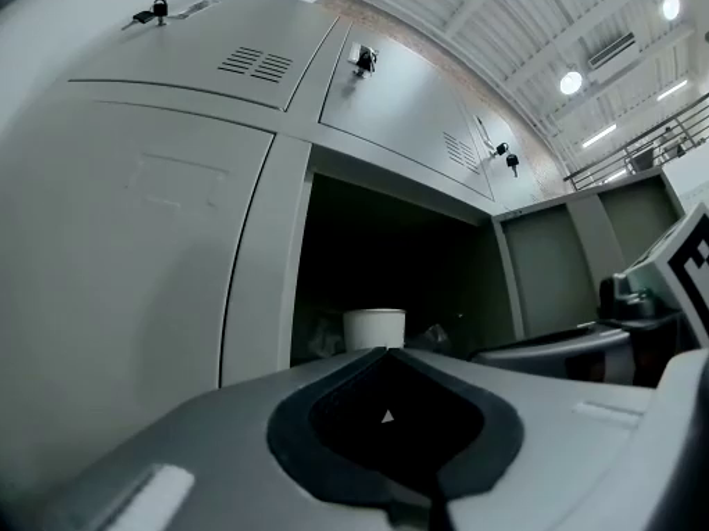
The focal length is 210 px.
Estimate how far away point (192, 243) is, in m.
0.094
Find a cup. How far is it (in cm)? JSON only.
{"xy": [375, 327], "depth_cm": 20.5}
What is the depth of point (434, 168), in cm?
23.8
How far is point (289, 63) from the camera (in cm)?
18.3
